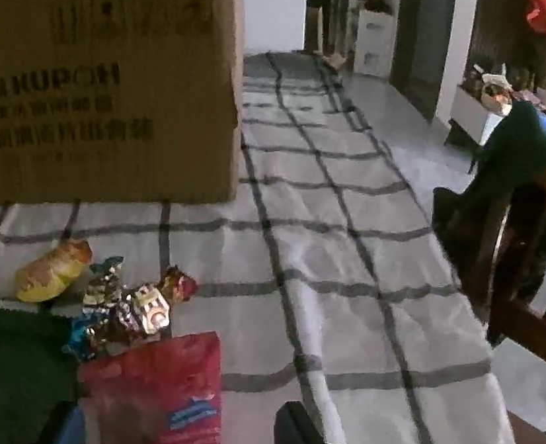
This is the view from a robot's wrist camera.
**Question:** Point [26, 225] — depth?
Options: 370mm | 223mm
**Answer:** 223mm

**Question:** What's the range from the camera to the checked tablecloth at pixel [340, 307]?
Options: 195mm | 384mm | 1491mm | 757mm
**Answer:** 195mm

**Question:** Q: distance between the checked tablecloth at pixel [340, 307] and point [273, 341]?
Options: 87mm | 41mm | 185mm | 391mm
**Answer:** 41mm

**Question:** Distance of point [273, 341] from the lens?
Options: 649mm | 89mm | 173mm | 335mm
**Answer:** 173mm

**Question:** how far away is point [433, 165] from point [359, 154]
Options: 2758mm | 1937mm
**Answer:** 1937mm

